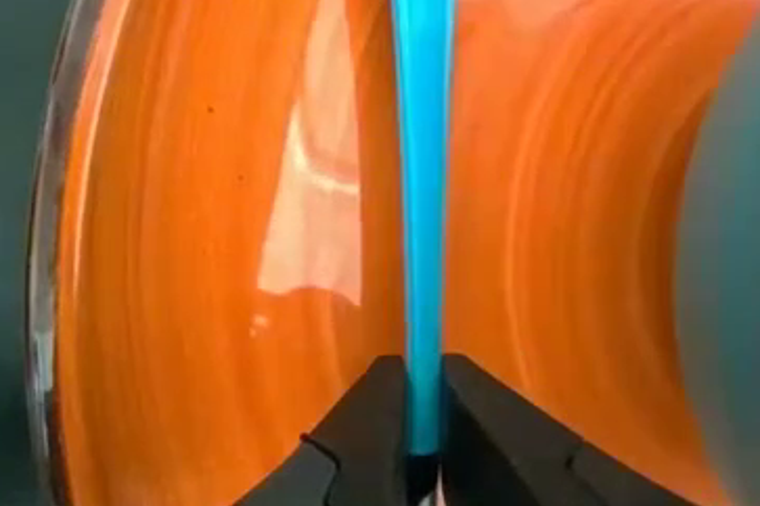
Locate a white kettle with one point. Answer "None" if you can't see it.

None

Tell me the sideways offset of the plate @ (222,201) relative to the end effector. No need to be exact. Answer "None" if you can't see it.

Left: 0.03 m

